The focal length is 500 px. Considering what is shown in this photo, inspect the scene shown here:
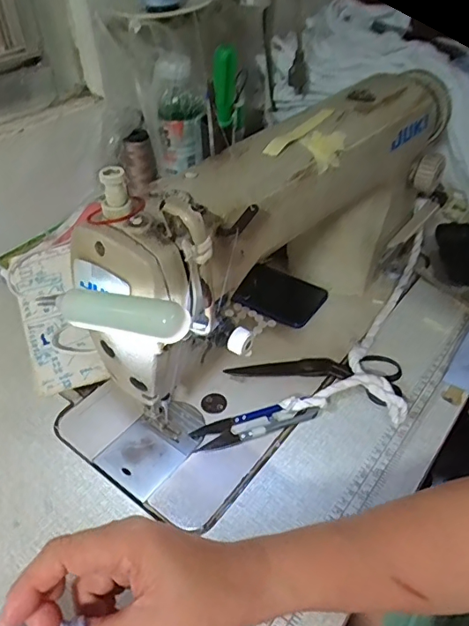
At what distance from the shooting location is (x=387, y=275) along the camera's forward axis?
0.633m

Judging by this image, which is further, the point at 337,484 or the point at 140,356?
the point at 337,484

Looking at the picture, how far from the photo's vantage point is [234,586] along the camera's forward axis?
0.846 ft

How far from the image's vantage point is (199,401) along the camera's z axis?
0.483 meters

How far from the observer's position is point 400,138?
51.4 cm

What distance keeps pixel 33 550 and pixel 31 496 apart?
4.4 cm

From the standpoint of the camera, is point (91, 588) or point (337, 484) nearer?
point (91, 588)

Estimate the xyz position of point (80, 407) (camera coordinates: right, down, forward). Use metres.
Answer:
(-0.147, 0.090, 0.476)

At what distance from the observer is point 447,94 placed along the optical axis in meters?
0.584

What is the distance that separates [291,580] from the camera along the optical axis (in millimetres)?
274

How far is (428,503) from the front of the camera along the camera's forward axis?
319 mm

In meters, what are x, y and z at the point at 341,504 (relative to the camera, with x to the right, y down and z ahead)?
(0.087, 0.155, 0.405)

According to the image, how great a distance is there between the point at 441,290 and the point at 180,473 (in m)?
0.401

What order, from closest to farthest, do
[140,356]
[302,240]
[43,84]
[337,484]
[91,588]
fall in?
[91,588] < [140,356] < [337,484] < [302,240] < [43,84]

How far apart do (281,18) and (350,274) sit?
1.420 feet

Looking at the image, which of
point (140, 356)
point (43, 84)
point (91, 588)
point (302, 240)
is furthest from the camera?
point (43, 84)

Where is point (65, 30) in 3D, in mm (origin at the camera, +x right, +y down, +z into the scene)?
(-209, -350, 619)

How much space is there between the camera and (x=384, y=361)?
523 mm

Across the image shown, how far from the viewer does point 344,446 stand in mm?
449

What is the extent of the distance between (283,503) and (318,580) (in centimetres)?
12.8

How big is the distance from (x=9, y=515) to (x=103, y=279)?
8.66 inches

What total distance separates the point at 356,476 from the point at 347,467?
0.010m

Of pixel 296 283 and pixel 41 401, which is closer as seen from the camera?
pixel 41 401
